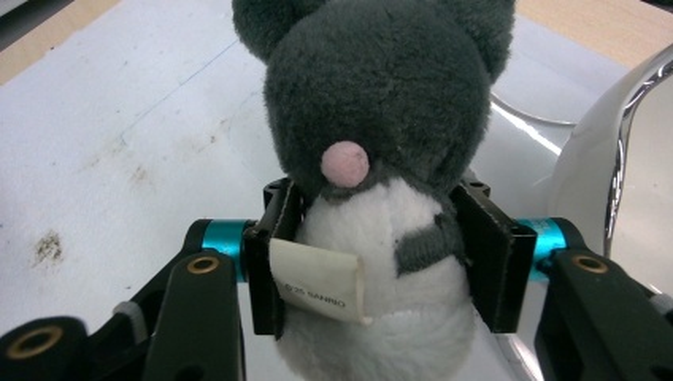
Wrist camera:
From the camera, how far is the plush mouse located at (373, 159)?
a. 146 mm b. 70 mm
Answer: b
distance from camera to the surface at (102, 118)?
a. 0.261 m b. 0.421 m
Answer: a
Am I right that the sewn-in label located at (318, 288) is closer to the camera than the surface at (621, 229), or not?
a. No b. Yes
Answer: b
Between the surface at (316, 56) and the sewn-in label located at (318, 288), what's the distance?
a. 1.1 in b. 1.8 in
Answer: b
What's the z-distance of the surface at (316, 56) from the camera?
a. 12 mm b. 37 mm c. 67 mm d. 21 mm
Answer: c
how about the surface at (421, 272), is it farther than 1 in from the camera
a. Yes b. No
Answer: a
